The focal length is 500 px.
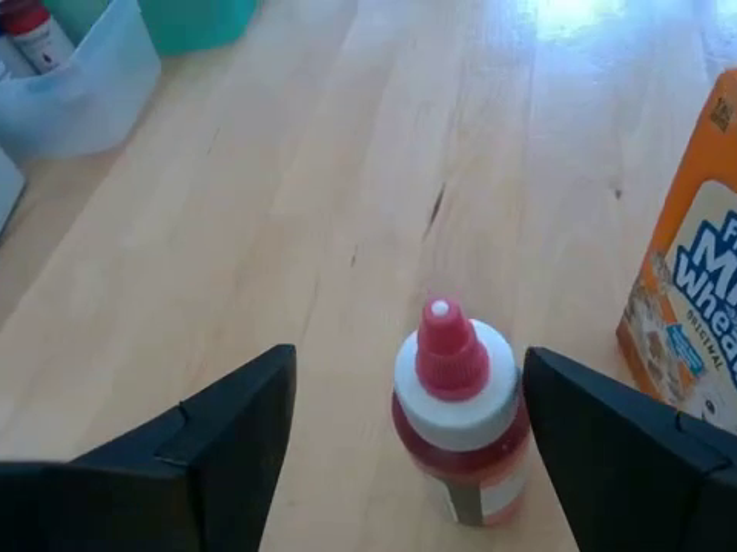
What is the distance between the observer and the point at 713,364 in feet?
0.444

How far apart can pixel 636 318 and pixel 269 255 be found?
0.179 meters

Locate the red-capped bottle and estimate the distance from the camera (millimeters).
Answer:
(459, 414), 103 millimeters

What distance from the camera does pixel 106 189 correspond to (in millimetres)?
339

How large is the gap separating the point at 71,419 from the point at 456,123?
0.862ft

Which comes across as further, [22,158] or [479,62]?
[22,158]

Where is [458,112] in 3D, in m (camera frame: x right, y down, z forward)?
(0.055, -0.100, 0.306)

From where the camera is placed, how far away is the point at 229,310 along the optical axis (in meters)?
0.255

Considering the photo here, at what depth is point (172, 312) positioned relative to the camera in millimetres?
262

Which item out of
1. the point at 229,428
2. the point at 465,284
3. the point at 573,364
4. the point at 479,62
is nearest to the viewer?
the point at 229,428

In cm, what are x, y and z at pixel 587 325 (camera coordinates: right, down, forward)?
(9.2, 2.1, 21.0)

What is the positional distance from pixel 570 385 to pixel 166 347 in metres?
0.215

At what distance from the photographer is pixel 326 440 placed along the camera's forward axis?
205 mm

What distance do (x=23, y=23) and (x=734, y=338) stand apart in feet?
1.578

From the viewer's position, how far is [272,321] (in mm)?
245

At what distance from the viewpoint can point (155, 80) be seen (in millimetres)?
411

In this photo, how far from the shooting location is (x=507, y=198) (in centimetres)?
25.9

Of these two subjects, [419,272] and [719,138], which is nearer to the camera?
[719,138]
